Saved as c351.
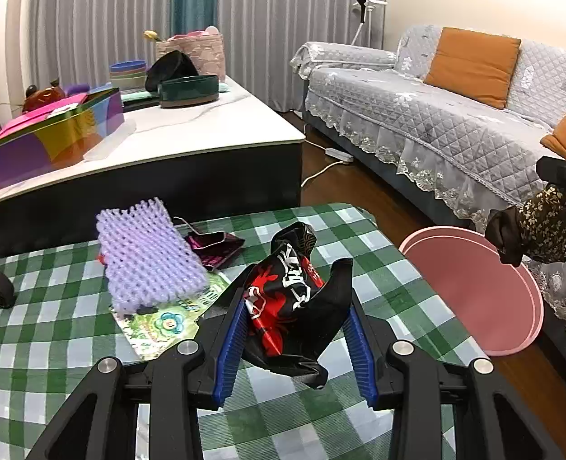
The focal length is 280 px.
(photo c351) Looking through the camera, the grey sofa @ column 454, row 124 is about 614 millimetres away.
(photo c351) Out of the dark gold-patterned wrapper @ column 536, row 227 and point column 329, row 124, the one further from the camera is point column 329, row 124.
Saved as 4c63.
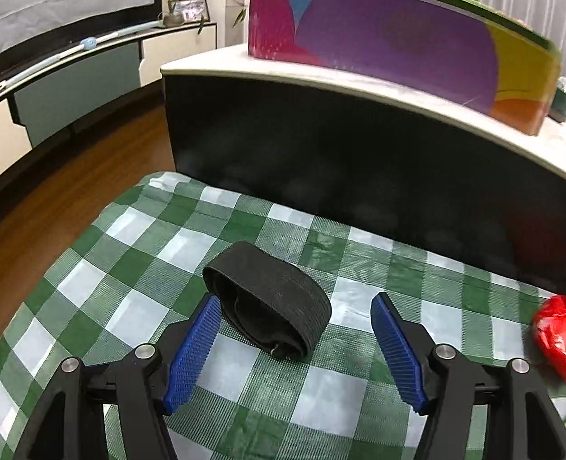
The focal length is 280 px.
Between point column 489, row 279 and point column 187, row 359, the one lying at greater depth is point column 489, row 279.
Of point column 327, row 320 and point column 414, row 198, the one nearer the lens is point column 327, row 320.
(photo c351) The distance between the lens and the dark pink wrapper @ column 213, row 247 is 288 millimetres.
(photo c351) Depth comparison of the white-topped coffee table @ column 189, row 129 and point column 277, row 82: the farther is point column 277, row 82.
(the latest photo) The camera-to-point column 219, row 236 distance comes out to 186 millimetres.
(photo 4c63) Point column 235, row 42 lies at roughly 1375 millimetres from the camera.
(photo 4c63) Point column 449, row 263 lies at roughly 170 millimetres from the camera.
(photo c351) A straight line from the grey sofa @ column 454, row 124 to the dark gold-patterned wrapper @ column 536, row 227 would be 625 millimetres long.
